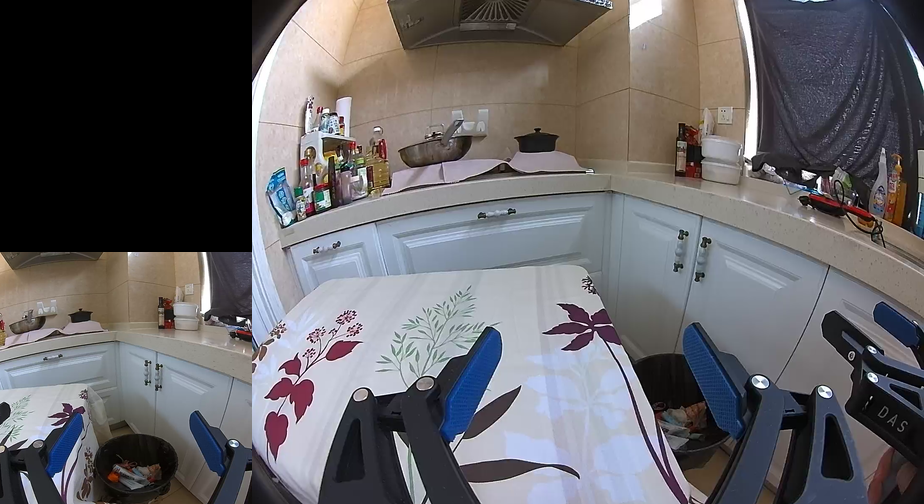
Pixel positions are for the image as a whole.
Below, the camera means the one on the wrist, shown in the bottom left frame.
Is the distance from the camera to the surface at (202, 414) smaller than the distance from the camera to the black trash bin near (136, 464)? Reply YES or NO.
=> YES
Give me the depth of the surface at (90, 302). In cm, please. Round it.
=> ~126 cm
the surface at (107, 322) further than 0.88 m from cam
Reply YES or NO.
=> YES
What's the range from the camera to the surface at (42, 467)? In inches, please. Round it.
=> ~2 in
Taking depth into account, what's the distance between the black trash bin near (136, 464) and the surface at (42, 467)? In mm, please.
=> ~554 mm
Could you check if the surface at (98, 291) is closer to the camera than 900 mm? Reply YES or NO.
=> NO
